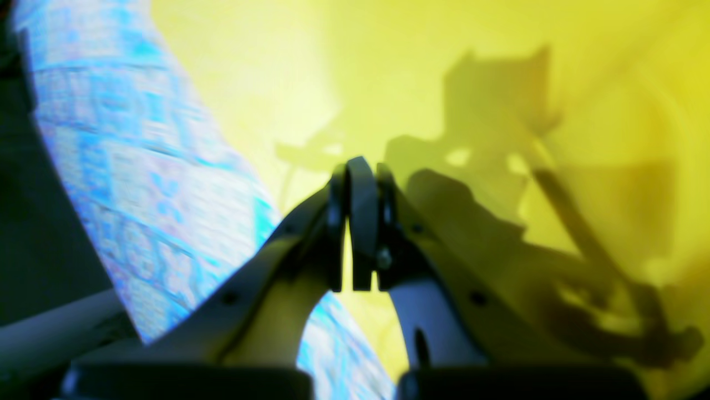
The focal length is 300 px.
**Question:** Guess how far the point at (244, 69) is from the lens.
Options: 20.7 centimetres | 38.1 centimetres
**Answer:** 20.7 centimetres

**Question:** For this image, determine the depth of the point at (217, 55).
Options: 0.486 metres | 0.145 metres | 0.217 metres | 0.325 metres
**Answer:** 0.217 metres

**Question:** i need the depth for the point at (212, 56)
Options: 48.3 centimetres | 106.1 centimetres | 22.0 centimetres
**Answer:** 22.0 centimetres

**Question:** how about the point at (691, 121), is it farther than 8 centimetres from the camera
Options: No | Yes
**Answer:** Yes

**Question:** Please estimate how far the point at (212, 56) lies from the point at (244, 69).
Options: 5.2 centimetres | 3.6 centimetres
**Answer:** 3.6 centimetres

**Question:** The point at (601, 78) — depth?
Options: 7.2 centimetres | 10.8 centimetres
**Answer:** 10.8 centimetres

